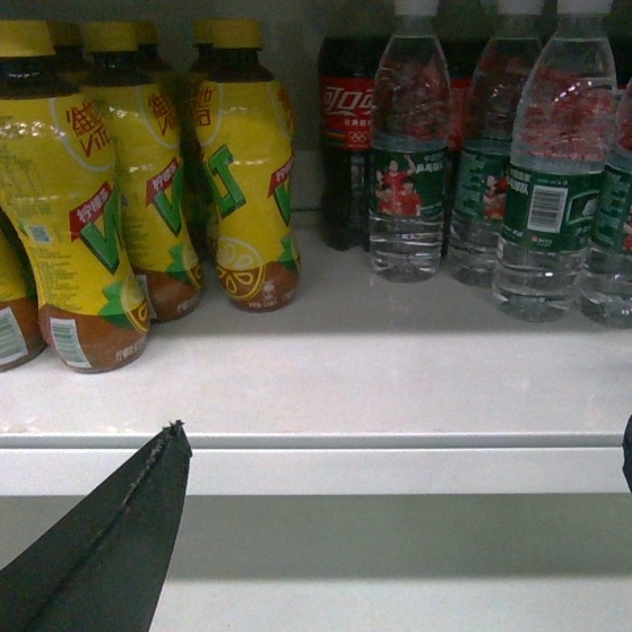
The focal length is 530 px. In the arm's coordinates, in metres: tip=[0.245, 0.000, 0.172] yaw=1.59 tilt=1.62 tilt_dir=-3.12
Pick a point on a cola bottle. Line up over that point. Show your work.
Cola bottle: pixel (346, 133)
Going straight down, the gripper lands: below the image
Offset right in the image ≈ -0.013 m
Offset up in the image ≈ 0.405 m
Image right, in the arm's axes = (cos(yaw), sin(yaw)) = (cos(1.59), sin(1.59)) = (-0.019, 1.000)
Image up, in the arm's axes = (-sin(yaw), cos(yaw)) = (-1.000, -0.019)
Move = offset right × image right + offset up × image up = -0.013 × (-0.019, 1.000) + 0.405 × (-1.000, -0.019) = (-0.405, -0.021) m
Goal = tip + move = (0.245, 0.000) + (-0.405, -0.021) = (-0.160, -0.021) m
Length of the move = √((-0.405)² + (-0.021)²) = 0.406 m
Lined up already (within 0.02 m)? 0.406 ≥ 0.02, so no
